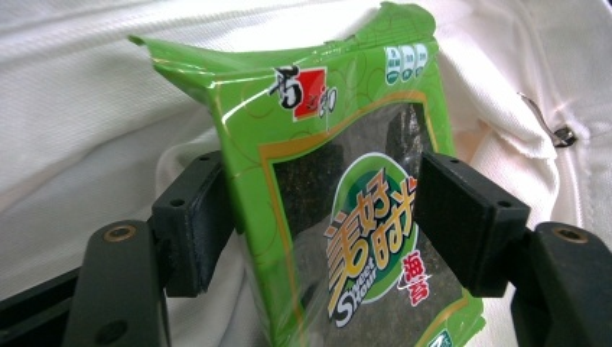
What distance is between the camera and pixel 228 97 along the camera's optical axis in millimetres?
66

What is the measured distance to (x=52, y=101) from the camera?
0.072m

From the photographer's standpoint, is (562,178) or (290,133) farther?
(562,178)

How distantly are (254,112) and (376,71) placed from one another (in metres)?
0.045

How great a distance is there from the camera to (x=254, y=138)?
0.072 m

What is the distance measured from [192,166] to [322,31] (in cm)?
6.6

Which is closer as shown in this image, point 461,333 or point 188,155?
point 188,155

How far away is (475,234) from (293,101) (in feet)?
0.177

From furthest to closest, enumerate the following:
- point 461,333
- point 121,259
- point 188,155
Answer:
point 461,333, point 188,155, point 121,259

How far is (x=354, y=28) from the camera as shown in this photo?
0.384 ft

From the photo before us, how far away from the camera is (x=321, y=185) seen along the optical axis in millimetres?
87

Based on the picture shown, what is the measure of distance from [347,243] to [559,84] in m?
0.127

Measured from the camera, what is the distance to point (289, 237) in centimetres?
8.1

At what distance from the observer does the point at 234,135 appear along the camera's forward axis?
69mm

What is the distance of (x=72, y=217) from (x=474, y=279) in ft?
0.407

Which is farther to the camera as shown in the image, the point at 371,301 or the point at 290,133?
the point at 371,301

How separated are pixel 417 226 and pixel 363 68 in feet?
0.205

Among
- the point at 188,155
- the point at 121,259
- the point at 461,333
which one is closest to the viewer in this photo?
the point at 121,259

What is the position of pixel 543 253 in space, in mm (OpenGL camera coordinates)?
(48, -16, -63)

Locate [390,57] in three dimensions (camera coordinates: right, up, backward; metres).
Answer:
(0.027, 0.037, -0.099)

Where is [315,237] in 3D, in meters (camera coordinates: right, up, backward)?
(0.003, -0.018, -0.086)

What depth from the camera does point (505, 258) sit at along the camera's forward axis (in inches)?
2.87

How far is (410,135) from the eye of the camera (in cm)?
11.3
